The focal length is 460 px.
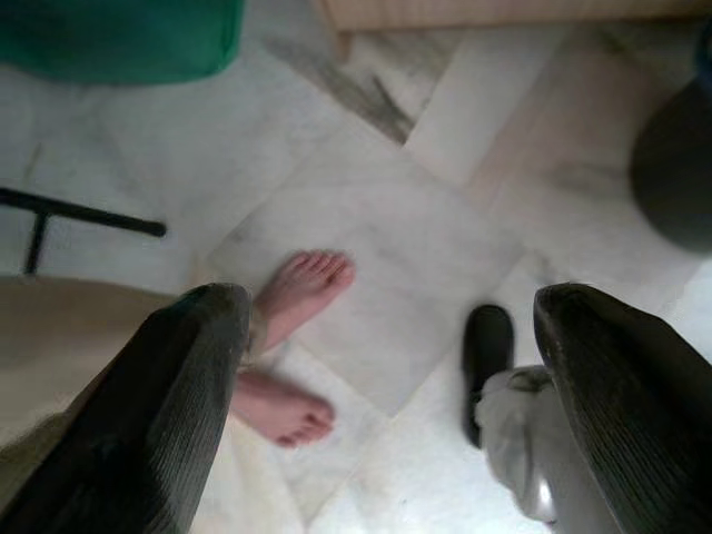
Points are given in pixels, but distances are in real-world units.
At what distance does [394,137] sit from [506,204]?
0.19m

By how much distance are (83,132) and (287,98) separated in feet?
1.41

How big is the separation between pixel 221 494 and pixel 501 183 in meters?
0.64

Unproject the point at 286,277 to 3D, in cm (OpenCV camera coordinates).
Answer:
(-10.7, 1.6, 67.3)

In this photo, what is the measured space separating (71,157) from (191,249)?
1.123 ft

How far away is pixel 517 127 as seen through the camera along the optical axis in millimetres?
654

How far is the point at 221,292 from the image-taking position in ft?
0.30

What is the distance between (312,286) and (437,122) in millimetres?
306

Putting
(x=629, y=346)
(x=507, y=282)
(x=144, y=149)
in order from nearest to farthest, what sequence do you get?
1. (x=629, y=346)
2. (x=507, y=282)
3. (x=144, y=149)

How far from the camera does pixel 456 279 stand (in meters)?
0.66

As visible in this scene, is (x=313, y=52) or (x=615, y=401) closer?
(x=615, y=401)

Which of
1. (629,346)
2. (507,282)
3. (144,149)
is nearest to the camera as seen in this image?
(629,346)

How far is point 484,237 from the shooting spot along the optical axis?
655 millimetres

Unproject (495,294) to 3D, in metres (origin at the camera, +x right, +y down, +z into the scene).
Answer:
(0.198, 0.040, 0.650)

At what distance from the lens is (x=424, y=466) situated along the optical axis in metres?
0.65

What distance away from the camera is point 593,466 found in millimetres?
78

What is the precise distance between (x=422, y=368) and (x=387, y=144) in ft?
1.11

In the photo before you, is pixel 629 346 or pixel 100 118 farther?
pixel 100 118

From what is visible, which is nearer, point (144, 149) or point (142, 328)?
point (142, 328)

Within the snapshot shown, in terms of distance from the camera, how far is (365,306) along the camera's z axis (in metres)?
0.68

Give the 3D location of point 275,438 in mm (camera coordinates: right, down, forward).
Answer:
(-124, 257, 673)

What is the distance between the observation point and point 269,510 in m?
0.69

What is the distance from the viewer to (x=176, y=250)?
2.435ft
